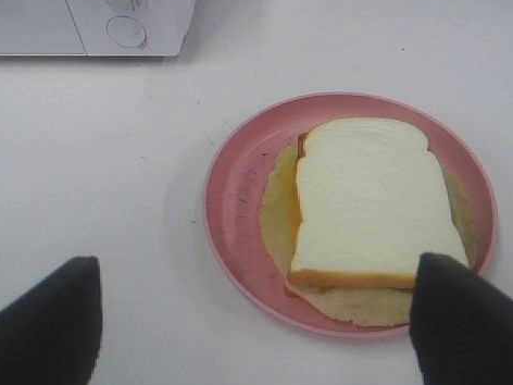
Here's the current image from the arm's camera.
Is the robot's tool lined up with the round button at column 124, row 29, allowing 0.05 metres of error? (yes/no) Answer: no
